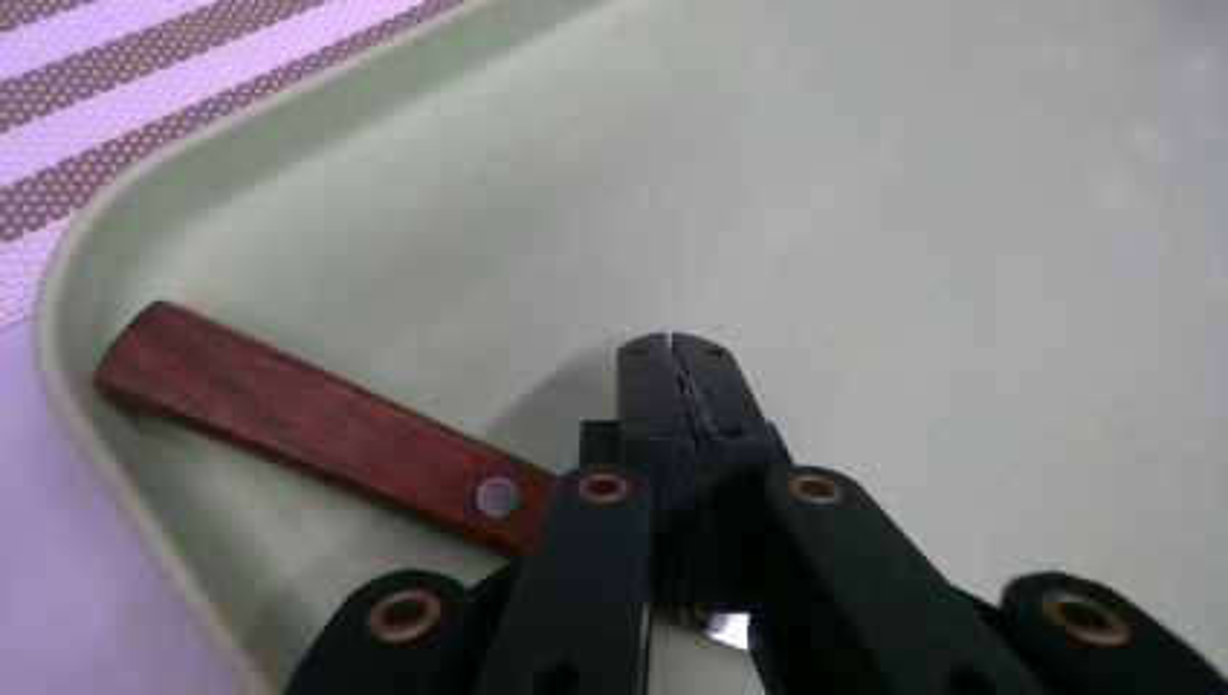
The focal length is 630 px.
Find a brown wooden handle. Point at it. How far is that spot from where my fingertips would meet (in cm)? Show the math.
Where the fingertips would meet: at (667, 389), depth ≈ 11.4 cm
Brown wooden handle: at (186, 369), depth ≈ 9.7 cm
Ahead = object depth − fingertip depth = 9.7 − 11.4 = -1.7 cm
Right of the fingertips ≈ -7.6 cm
Down from the fingertips ≈ -0.4 cm
Distance = √(ahead² + right² + down²) = √((-1.7)² + (-7.6)² + (-0.4)²) = 7.8 cm
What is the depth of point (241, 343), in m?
0.101
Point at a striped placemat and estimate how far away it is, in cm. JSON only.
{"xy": [125, 70], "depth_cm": 12.8}
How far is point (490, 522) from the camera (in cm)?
9.6
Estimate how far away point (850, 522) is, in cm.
6.5
